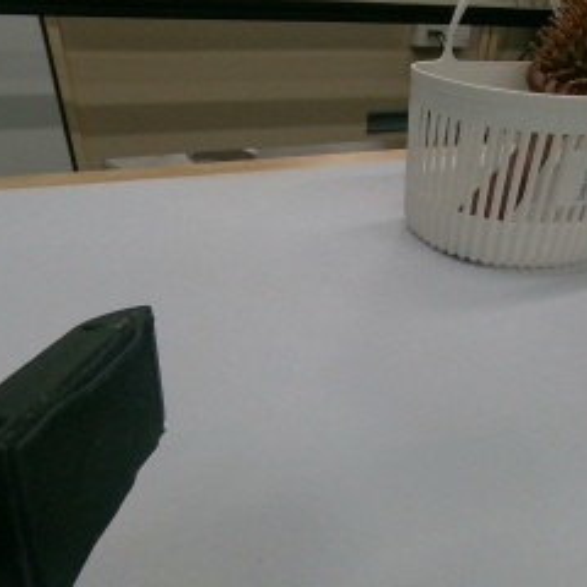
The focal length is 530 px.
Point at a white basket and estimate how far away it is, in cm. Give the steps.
Pixel: (527, 160)
Opposite edges: (511, 266), (542, 95)
Apparent span = sqrt((542 - 511)**2 + (266 - 95)**2) = 174 px
Actual span ~ 9.6 cm
Depth = focal length * actual span / apparent span = 530 * 9.6 / 174 = 29.2 cm
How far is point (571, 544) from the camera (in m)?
0.164
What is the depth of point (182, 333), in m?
0.248
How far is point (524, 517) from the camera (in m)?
0.172
